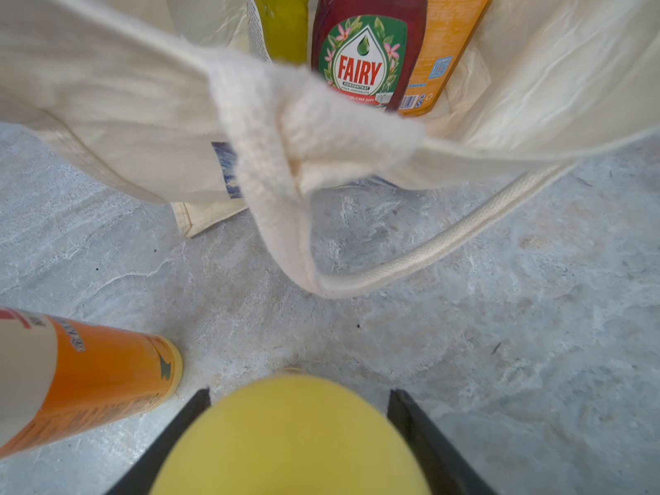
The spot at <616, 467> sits 24.3 cm from the camera.
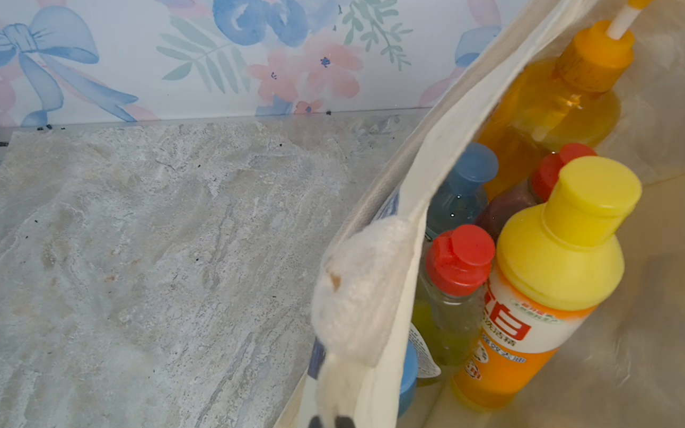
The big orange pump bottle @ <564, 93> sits 24.0 cm from the camera.
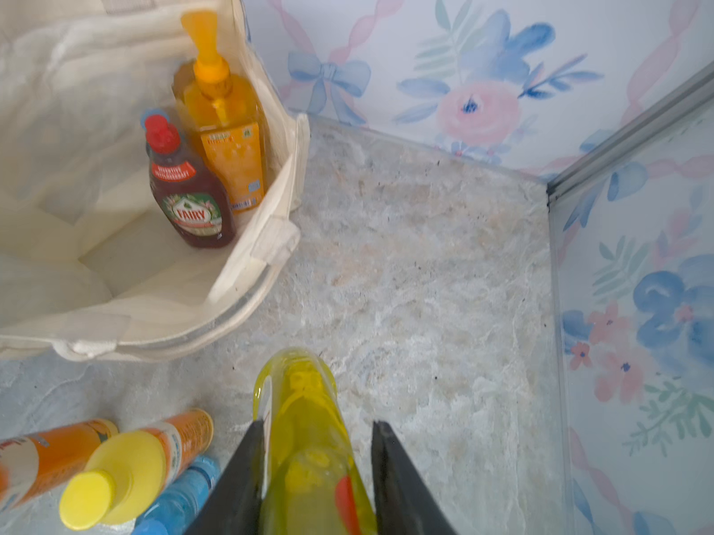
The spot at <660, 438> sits 42.9 cm from the camera.
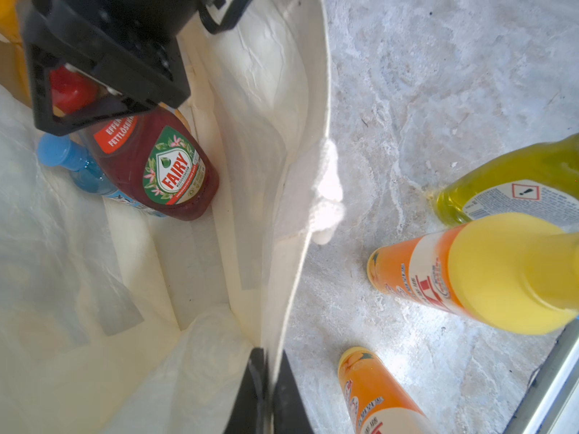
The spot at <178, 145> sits 22.9 cm from the camera.
